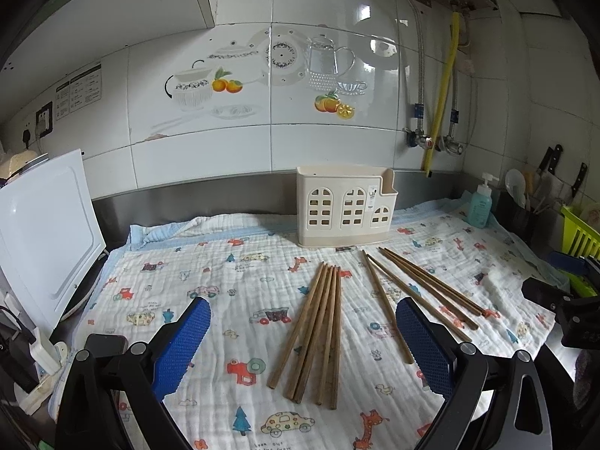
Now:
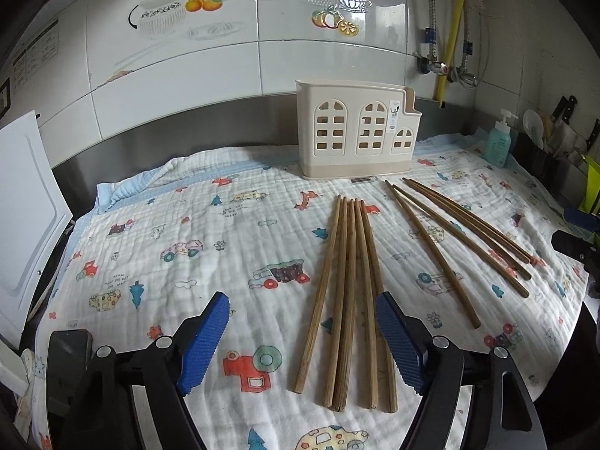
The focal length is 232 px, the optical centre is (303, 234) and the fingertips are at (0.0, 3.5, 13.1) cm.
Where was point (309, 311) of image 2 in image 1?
[287, 340]
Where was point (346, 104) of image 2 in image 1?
[332, 191]
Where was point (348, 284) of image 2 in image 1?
[316, 326]
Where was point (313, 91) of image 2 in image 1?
[307, 181]
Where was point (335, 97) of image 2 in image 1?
[323, 185]
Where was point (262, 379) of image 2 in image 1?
[251, 378]
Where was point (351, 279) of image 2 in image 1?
[319, 323]
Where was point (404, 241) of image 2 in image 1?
[365, 299]
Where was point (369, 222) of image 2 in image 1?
[341, 284]
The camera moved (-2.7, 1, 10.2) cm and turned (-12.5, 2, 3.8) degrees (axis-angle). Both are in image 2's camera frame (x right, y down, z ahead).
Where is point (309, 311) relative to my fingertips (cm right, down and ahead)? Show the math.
Match in image 1: (287, 340)
Lens distortion: too large to triangulate
Depth ≈ 18.0 cm
Right of the camera ≈ 0.5 cm
Down from the camera ≈ 6.2 cm
Offset = (right, down, depth) - fingertips = (0.5, 6.2, 18.0) - (0.0, 3.5, 13.1) = (0.5, 2.7, 4.9) cm
Between the fingers? no
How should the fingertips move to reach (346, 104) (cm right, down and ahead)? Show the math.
Match in image 1: (332, 191)
Lens distortion: too large to triangulate
Depth ≈ 26.5 cm
Right of the camera ≈ 5.6 cm
Down from the camera ≈ -16.9 cm
Offset = (right, down, depth) - fingertips = (5.6, -16.9, 26.5) - (0.0, 3.5, 13.1) = (5.6, -20.4, 13.4) cm
Between the fingers? no
